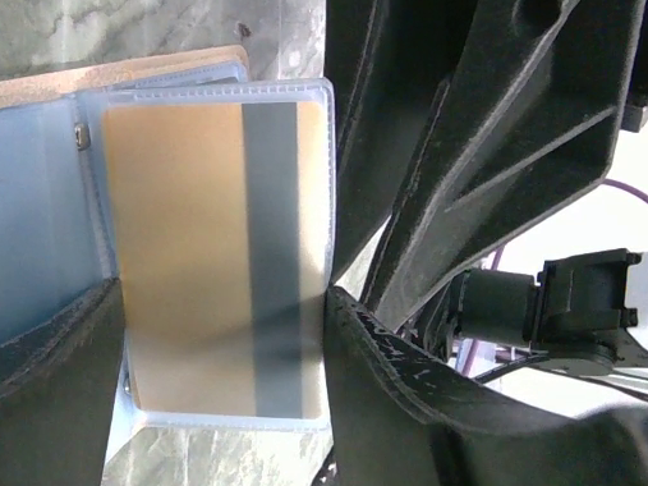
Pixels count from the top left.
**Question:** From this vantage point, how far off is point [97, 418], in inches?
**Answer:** 4.2

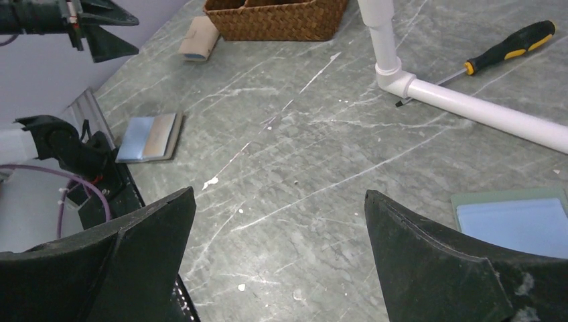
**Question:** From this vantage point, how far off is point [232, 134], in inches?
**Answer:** 20.1

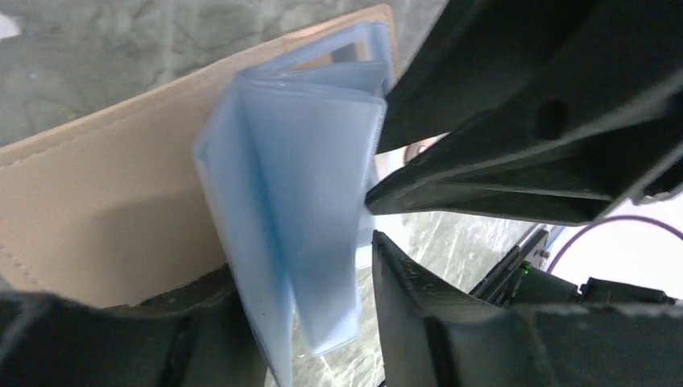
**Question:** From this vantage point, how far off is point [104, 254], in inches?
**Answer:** 4.2

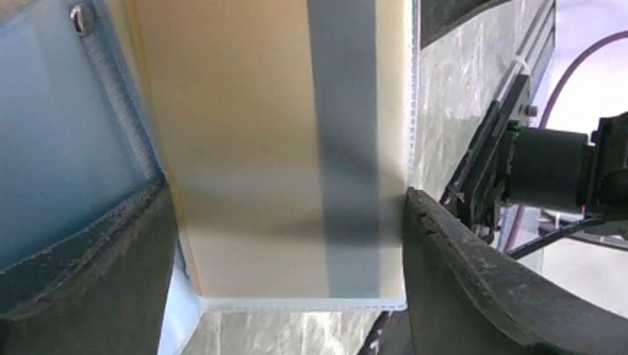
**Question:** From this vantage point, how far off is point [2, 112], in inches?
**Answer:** 4.2

